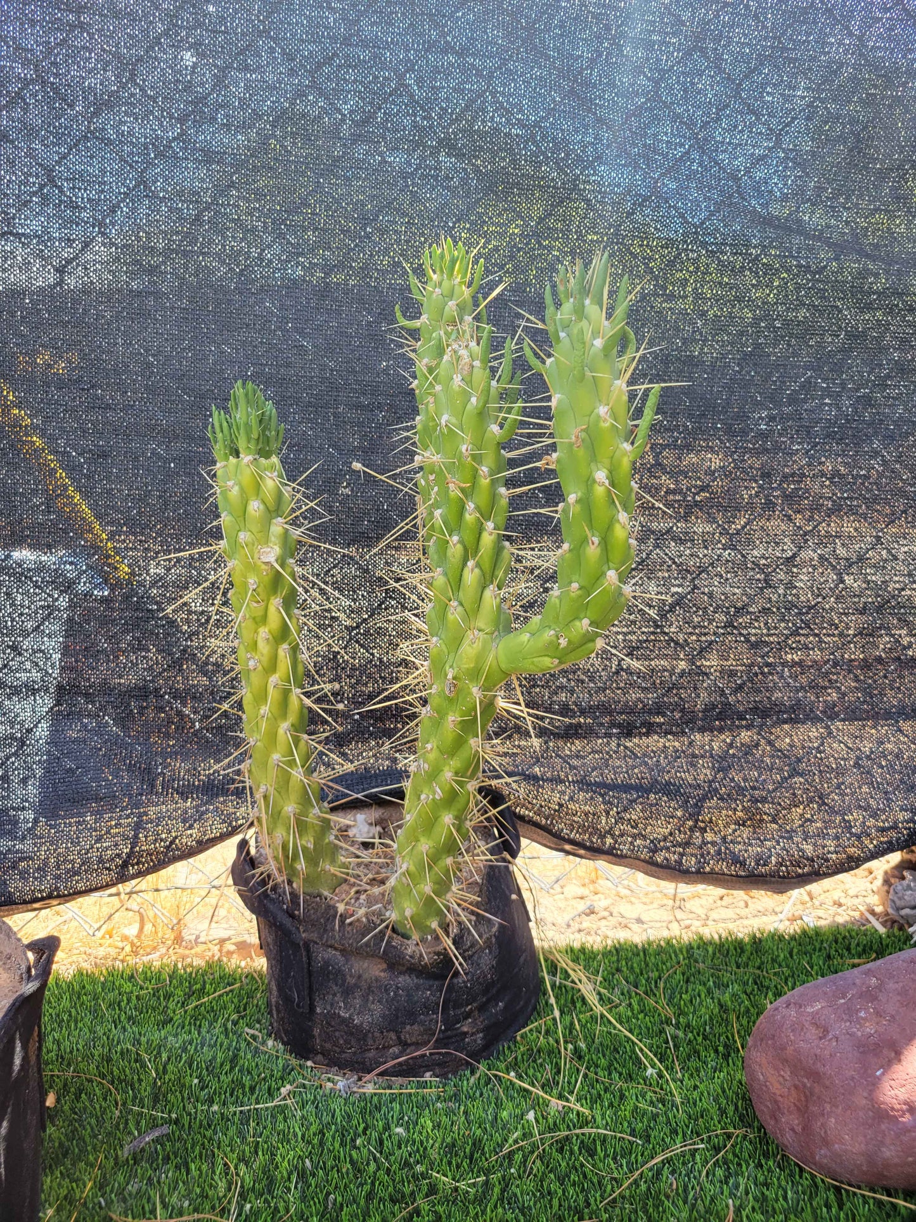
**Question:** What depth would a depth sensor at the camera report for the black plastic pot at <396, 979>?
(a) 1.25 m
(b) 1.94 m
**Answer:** (a)

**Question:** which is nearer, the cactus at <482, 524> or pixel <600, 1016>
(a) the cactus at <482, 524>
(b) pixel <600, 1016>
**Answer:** (a)

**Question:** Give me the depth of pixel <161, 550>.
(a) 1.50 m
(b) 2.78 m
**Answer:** (a)

